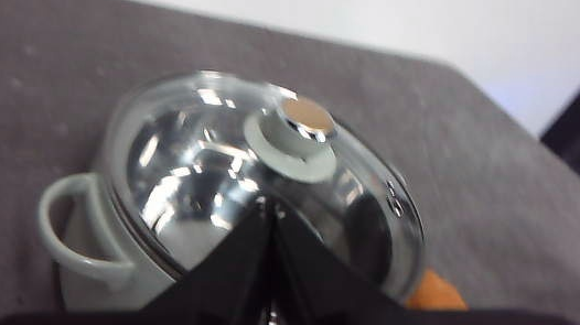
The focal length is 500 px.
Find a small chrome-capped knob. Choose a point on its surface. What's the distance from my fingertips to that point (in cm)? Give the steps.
Where the fingertips would meet: pixel (270, 215), depth ≈ 13.3 cm
Small chrome-capped knob: pixel (290, 138), depth ≈ 31.5 cm
Forward = object depth − fingertip depth = 31.5 − 13.3 = 18.2 cm
Right of the fingertips ≈ 1.3 cm
Down from the fingertips ≈ -1.2 cm
Distance = √(forward² + right² + down²) = √(18.2² + 1.3² + (-1.2)²) = 18.3 cm
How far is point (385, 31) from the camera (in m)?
1.071
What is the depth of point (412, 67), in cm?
105.2
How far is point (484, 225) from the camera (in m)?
0.678
